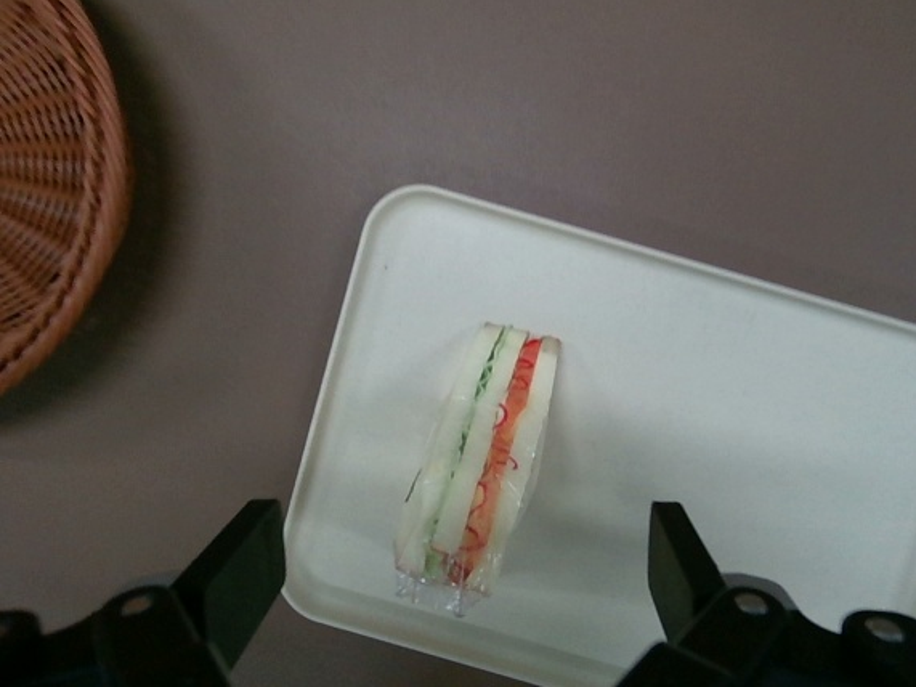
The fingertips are 20.5 cm off the tabletop.
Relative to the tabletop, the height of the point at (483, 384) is 3.2 cm.
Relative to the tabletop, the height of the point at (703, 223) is 0.0 cm.
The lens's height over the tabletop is 36.6 cm.
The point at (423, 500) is 7.9 cm above the tabletop.
